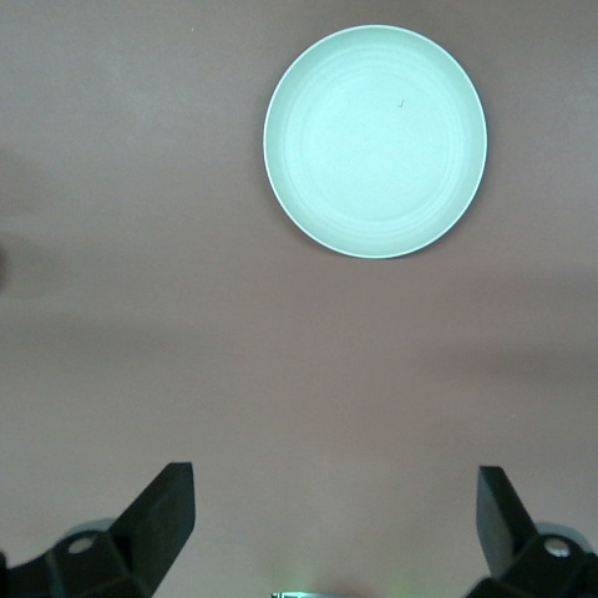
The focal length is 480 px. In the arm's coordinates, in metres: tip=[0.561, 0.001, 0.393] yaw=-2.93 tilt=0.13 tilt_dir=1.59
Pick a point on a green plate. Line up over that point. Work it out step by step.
Green plate: pixel (375, 136)
Where the gripper would land: (367, 269)
Offset right in the picture ≈ 0.010 m
Offset up in the picture ≈ 0.142 m
Picture right, in the arm's axes = (cos(yaw), sin(yaw)) = (cos(-2.93), sin(-2.93)) = (-0.978, -0.210)
Picture up, in the arm's axes = (-sin(yaw), cos(yaw)) = (0.210, -0.978)
Move = offset right × picture right + offset up × picture up = 0.010 × (-0.978, -0.210) + 0.142 × (0.210, -0.978) = (0.020, -0.141) m
Target = tip + move = (0.561, 0.001) + (0.020, -0.141) = (0.581, -0.140) m
Distance to move = √(0.020² + (-0.141)²) = 0.142 m
Lined up before the move (within 0.02 m)? 0.142 ≥ 0.02, so no
